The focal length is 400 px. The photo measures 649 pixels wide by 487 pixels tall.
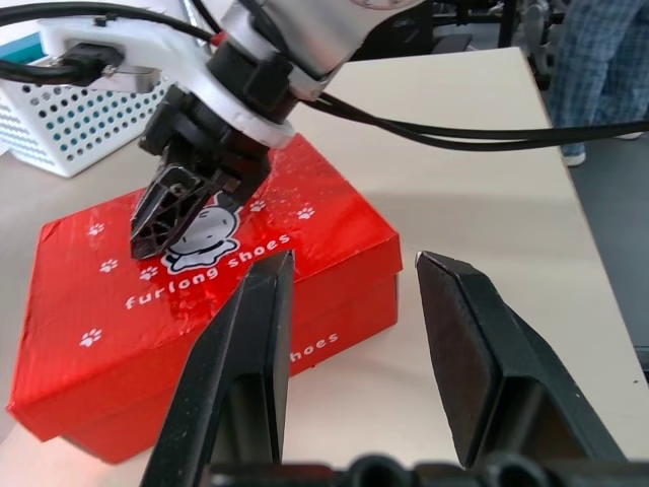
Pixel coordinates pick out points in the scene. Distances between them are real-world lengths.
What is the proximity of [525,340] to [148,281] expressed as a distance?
0.651ft

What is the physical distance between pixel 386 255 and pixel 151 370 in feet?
0.427

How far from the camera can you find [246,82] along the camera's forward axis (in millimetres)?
186

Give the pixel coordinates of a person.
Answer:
[597, 61]

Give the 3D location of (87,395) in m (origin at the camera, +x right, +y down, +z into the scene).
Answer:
(-0.108, 0.069, 0.183)

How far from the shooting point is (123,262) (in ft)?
0.764

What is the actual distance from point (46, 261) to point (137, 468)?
0.136 metres

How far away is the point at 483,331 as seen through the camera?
6.8cm

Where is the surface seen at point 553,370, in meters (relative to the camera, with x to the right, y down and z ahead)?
(0.037, 0.020, 0.064)

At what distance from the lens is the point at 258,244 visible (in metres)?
0.225

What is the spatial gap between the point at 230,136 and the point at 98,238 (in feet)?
0.398

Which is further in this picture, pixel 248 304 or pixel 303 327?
pixel 303 327

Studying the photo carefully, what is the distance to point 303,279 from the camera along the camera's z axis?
0.657 feet

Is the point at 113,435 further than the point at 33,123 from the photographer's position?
No

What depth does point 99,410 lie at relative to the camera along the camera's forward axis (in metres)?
0.191

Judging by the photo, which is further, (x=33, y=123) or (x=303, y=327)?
(x=33, y=123)

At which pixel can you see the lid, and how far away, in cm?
[91,295], 21.6 cm

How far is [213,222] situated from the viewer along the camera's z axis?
0.247m

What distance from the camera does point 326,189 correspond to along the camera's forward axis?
9.99 inches
